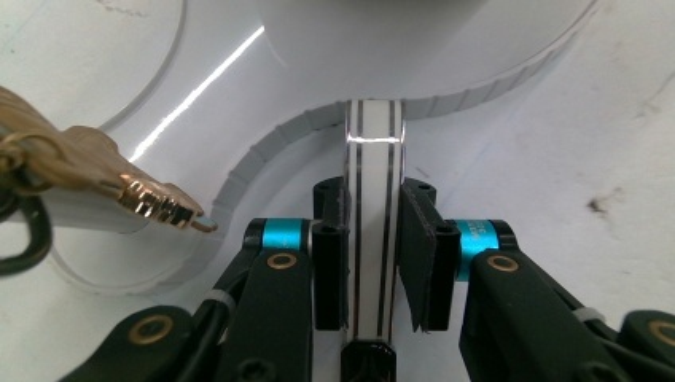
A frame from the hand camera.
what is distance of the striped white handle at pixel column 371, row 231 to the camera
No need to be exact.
9 cm
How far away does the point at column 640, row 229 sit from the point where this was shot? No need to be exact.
11 cm
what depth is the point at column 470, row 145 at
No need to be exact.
12 cm
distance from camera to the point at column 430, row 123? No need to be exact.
12 cm
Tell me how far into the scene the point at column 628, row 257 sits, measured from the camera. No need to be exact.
11 cm
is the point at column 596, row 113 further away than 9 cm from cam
Yes
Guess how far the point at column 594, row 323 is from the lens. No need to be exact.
6 cm
